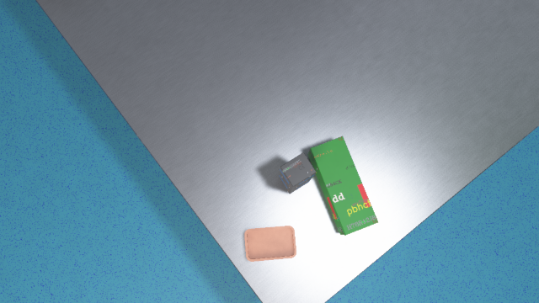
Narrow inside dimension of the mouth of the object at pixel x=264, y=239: 5.4 cm
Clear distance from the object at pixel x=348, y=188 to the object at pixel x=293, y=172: 1.9 cm
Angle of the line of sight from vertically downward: 10°
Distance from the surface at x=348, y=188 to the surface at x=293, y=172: 14.4 cm
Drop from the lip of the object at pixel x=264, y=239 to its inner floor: 0.8 cm
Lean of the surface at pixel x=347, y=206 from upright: 90°
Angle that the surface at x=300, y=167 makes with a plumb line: 90°
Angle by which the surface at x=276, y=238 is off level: 0°
